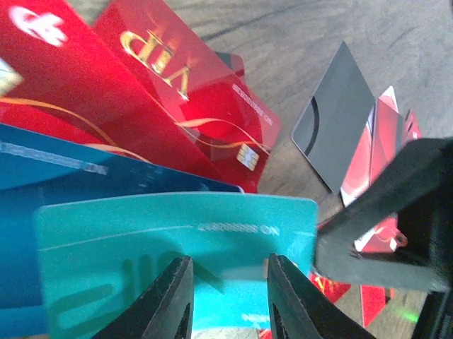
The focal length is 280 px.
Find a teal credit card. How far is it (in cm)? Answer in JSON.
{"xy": [104, 247], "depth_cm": 8.3}
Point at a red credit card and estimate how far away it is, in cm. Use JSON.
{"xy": [195, 88], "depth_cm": 10.6}
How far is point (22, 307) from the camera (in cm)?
7.2
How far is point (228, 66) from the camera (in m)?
0.118
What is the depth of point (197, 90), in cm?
10.7
